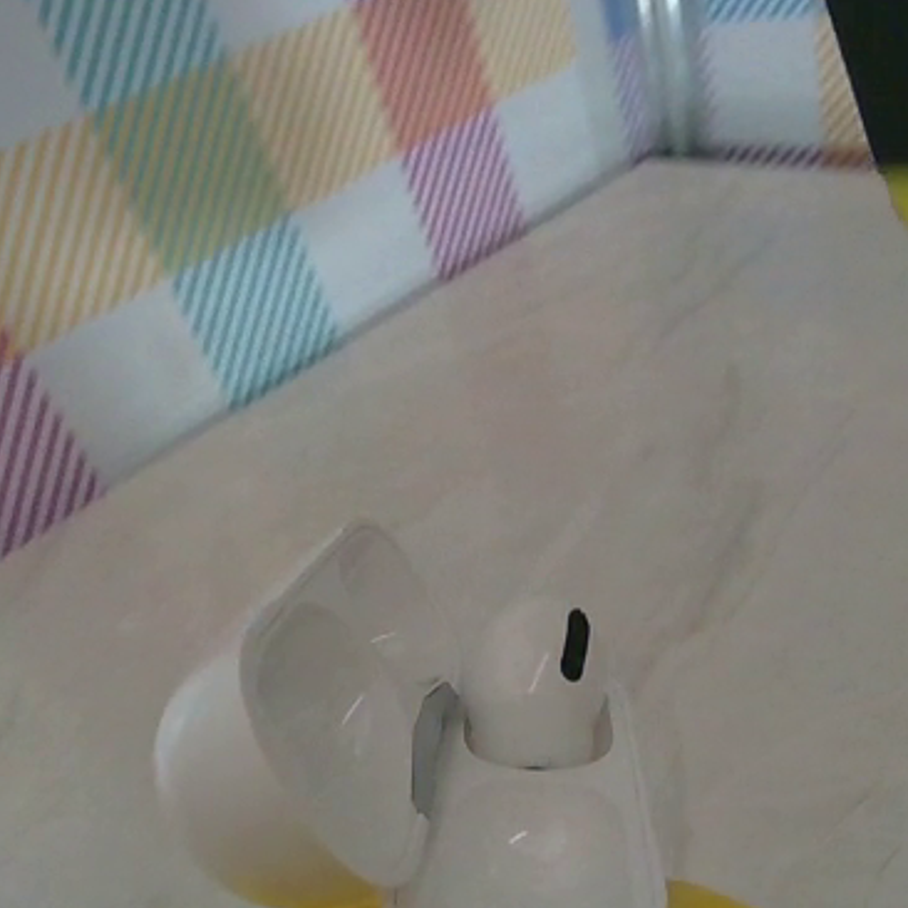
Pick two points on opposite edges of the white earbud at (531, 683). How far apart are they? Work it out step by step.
Real size ~ 1.5 cm
Edges: (462, 683), (606, 683)
Size in the image = 606 - 462 = 144 px
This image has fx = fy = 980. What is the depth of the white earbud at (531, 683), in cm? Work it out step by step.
Depth = focal length * real size / size in the image = 980 * 1.5 / 144 = 10.2 cm
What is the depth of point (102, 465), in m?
0.538
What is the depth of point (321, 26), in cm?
55.4
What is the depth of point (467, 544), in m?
0.409
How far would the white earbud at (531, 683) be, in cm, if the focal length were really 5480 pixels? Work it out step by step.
Depth = focal length * real size / size in the image = 5480 * 1.5 / 144 = 57.1 cm
